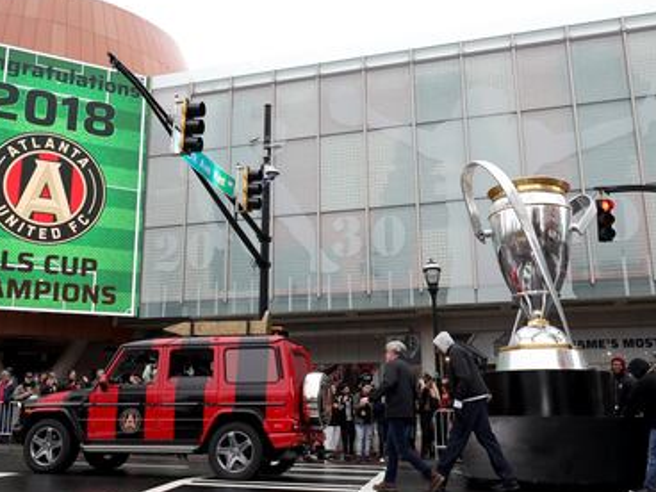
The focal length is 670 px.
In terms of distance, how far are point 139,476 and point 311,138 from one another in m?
17.5

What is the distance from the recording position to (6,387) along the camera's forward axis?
1763 centimetres

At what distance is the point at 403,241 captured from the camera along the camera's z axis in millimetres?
23816

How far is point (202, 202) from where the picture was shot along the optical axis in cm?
2645

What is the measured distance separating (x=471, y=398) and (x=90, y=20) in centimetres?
3219

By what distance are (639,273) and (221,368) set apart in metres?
15.9

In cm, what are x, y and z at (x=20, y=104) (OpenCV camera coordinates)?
(-1249, -575, 2687)

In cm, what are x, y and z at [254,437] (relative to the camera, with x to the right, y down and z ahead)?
(-109, 281, 979)

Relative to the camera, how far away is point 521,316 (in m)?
10.4

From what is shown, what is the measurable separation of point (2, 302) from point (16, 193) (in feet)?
14.4

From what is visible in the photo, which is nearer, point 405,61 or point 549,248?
point 549,248

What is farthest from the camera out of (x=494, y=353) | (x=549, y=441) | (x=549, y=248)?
(x=494, y=353)

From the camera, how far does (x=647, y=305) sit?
23.1 meters

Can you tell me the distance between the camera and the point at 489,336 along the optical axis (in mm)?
24794

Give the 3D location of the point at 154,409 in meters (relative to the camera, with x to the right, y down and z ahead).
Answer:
(-2.67, 2.50, 10.22)

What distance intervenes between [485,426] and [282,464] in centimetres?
377

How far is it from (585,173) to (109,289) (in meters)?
18.0

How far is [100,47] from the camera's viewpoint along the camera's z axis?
33607 millimetres

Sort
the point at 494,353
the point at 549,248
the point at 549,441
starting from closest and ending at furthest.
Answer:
the point at 549,441
the point at 549,248
the point at 494,353

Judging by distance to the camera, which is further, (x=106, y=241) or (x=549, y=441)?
(x=106, y=241)

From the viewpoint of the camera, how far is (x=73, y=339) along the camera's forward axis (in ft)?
91.4

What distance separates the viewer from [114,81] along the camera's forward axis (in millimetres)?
28730

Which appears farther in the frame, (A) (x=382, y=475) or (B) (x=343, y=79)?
(B) (x=343, y=79)
